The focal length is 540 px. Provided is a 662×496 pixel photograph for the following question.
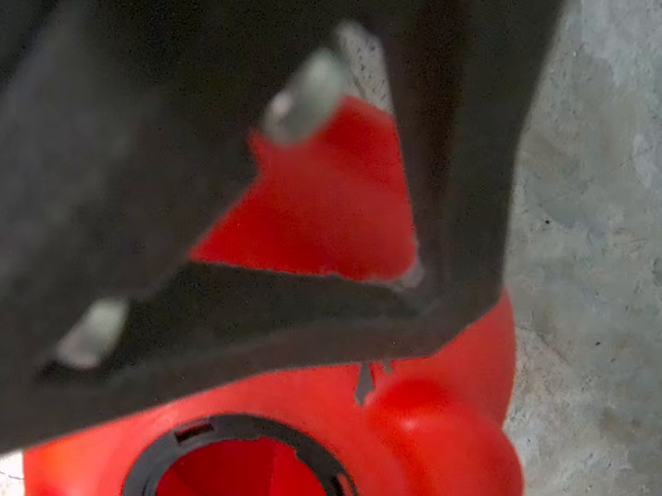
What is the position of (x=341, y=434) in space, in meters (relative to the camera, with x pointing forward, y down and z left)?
(0.092, 0.030, -0.001)

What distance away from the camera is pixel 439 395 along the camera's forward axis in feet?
0.300

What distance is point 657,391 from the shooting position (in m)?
0.219

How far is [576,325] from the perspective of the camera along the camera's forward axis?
0.692 feet

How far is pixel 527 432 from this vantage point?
210 mm

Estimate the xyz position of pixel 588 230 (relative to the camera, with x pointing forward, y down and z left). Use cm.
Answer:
(20.9, -0.5, -8.7)

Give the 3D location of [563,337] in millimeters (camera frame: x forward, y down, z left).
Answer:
(210, 31, -81)

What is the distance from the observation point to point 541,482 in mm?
213

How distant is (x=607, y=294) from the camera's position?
0.212 meters

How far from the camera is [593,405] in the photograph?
215 mm

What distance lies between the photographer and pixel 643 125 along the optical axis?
21.1cm

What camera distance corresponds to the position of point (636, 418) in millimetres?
218
